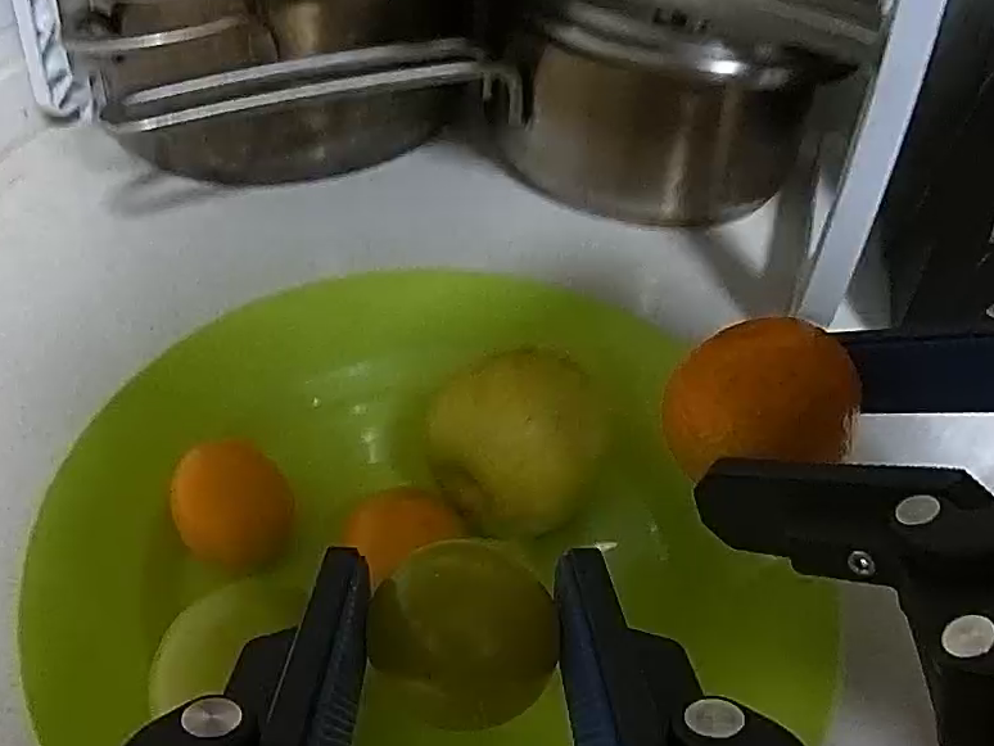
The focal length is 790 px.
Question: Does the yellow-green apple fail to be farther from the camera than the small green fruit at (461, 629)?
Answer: no

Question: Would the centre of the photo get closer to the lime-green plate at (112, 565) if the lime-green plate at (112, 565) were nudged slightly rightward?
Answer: yes

